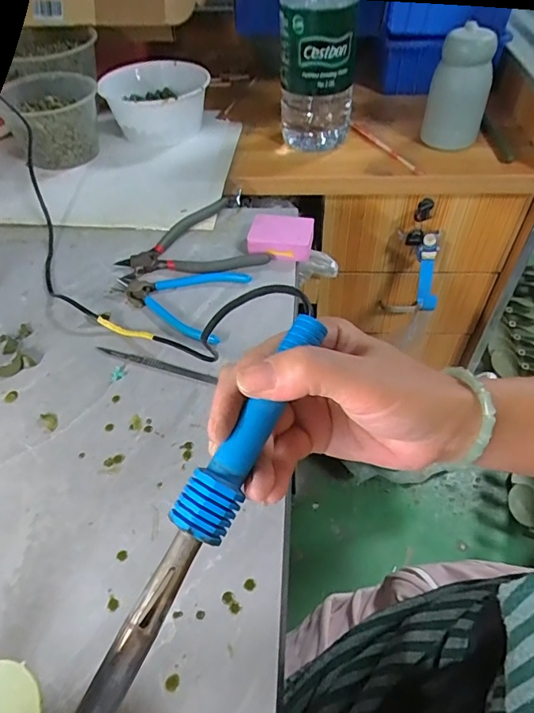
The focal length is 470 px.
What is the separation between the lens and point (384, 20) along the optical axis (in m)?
0.857

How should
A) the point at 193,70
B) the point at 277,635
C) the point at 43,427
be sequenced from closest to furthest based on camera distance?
the point at 277,635
the point at 43,427
the point at 193,70

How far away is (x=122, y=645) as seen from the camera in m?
0.188

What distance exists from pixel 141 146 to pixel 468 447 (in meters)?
0.719

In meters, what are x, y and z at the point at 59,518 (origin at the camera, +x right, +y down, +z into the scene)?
(-0.162, 0.126, 0.364)

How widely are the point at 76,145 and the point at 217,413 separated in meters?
0.648

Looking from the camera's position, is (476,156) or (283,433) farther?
(476,156)

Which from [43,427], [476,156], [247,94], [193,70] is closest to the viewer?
[43,427]

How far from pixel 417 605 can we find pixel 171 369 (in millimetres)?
304

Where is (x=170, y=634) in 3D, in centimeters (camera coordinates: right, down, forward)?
(-6.4, 18.3, 30.7)

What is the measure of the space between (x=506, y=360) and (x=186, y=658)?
118.3cm

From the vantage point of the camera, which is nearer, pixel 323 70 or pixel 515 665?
pixel 515 665

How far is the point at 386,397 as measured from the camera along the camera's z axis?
0.212 metres

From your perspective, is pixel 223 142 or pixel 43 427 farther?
pixel 223 142

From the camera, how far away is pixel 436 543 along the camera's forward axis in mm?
1041

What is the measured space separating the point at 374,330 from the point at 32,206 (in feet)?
2.045

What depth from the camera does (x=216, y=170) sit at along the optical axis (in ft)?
2.273

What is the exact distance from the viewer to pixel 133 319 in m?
0.511

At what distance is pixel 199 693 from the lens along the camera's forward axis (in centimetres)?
28.5

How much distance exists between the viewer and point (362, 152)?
2.473ft

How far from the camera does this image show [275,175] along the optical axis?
707mm

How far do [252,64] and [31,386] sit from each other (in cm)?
93.1

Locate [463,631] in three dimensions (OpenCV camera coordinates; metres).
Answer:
(0.157, 0.221, 0.374)
